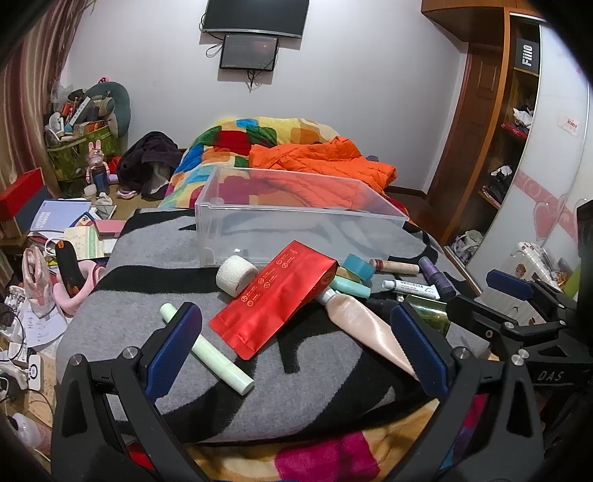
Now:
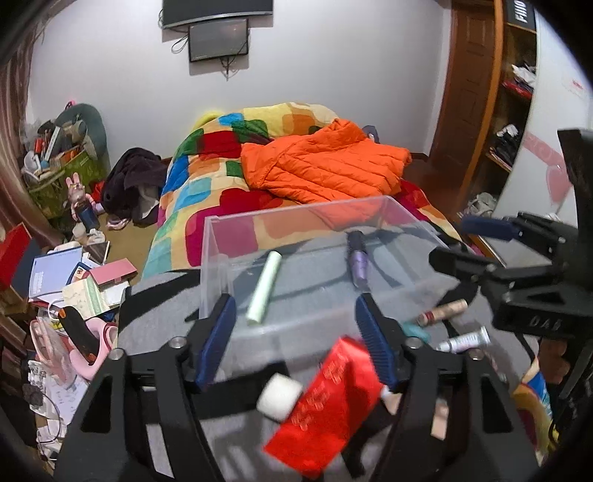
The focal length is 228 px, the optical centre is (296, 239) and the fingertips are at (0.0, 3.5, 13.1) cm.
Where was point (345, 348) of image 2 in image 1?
[297, 246]
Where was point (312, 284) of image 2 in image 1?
[285, 228]
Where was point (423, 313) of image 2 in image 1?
[373, 259]
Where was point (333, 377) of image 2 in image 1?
[283, 264]
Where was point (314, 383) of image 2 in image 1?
[267, 269]
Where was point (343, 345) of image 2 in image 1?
[295, 244]
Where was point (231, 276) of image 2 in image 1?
[222, 214]
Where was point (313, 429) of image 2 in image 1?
[257, 306]
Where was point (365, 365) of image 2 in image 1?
[309, 258]
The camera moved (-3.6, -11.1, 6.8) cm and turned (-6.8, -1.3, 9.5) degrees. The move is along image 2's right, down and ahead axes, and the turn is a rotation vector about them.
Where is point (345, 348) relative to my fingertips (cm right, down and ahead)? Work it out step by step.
Match in image 1: (297, 246)
Lens distortion: too large to triangulate
Estimated depth ≈ 16.9 cm
Right of the camera ≈ 4.0 cm
Down from the camera ≈ 8.9 cm
From the fingertips = (right, down, depth) − fingertips = (4.0, 8.9, 16.9) − (0.0, 3.5, 13.1) = (4.0, 5.4, 3.8) cm
Between the fingers? no
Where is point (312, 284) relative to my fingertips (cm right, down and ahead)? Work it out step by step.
Match in image 1: (285, 228)
Lens distortion: small
Corrected for the turn = (285, 228) rotated by (6.8, 1.3, -9.5) degrees = (286, 202)
Parallax in y = 202 − 284 = -82 px
Pixels from centre = 202 − 239 = -37 px
Depth = (focal length × move down − pixels from centre × move ahead) / parallax = (228 × (-11.1) − (-37) × 6.8) / (-82) = (-2530.8 − (-251.6)) / (-82) = -2279.2 / (-82) = 27.8 cm
Right of the camera = (x − centre x) × depth / focal length = (312 − 296) × 27.8 / 228 = 2.0 cm
Down from the camera = (y − centre y) × depth / focal length = (284 − 239) × 27.8 / 228 = 5.5 cm
From the fingertips = (right, down, depth) − fingertips = (2.0, 5.5, 27.8) − (0.0, 3.5, 13.1) = (2.0, 2.0, 14.7) cm
Between the fingers? no
